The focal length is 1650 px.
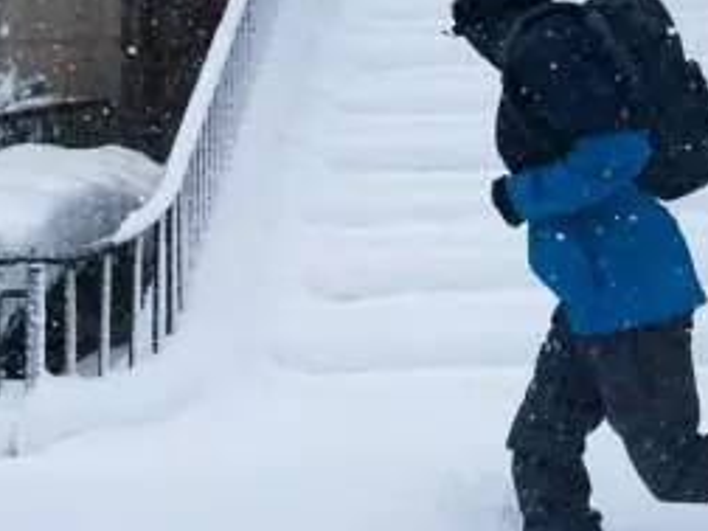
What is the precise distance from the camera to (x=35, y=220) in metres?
8.15

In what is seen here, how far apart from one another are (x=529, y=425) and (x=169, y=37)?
1085 cm

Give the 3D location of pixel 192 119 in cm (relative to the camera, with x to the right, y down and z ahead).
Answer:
(-72, -66, 759)

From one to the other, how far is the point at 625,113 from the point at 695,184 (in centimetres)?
26

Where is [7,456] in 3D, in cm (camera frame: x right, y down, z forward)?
(-121, 67, 614)

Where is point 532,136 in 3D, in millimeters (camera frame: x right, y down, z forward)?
(426, -309, 3940)

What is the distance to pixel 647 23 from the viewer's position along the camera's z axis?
3905 mm

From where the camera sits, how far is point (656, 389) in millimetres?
3991

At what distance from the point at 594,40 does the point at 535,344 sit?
120 inches

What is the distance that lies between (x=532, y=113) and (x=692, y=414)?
841 mm

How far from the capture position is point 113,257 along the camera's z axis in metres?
6.71

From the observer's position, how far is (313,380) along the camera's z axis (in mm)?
6811

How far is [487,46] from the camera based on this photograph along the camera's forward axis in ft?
13.4

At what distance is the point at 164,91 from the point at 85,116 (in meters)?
0.72

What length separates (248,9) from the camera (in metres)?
8.49

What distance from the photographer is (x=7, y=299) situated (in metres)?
8.39

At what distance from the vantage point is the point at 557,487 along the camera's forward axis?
4.24 meters
